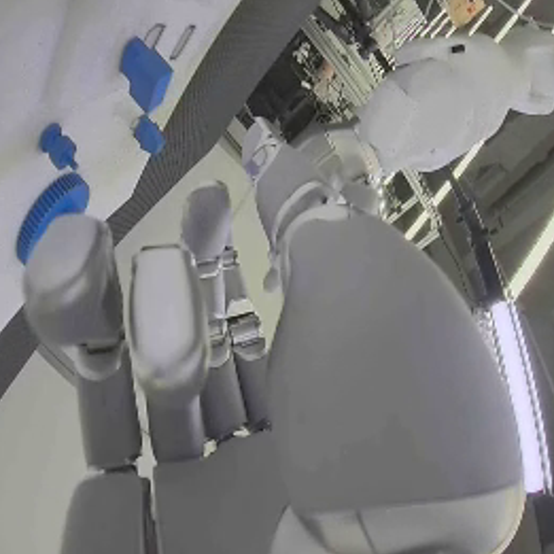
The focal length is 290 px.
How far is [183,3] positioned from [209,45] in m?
0.10

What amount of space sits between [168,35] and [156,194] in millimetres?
336

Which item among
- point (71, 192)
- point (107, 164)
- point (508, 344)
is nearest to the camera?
point (71, 192)

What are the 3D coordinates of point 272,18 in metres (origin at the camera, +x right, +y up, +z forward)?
(-0.011, 0.284, 0.331)

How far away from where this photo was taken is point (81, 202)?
17.6 centimetres

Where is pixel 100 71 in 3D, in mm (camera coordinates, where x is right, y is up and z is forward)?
(-93, 83, 118)

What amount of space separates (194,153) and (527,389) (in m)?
0.79

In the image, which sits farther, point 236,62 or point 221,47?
point 236,62

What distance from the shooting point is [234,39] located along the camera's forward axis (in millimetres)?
280

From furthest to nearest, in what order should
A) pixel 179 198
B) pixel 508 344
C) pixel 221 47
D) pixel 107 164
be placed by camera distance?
1. pixel 179 198
2. pixel 508 344
3. pixel 221 47
4. pixel 107 164

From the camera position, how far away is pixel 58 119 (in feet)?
0.38

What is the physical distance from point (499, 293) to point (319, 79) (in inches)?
58.68

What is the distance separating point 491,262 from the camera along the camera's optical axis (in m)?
0.57

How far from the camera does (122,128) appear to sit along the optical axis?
193mm

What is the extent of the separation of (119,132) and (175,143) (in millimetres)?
188

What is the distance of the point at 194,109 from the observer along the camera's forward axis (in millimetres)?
342

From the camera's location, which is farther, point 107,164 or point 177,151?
point 177,151

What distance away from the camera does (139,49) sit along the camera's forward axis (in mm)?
122

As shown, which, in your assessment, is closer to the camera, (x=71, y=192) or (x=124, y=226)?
(x=71, y=192)

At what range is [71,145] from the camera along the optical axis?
121 mm

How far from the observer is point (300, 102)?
1.67 meters

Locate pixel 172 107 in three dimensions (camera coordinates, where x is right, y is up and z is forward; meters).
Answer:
(-0.108, 0.137, 0.263)

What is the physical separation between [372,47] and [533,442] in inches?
32.61
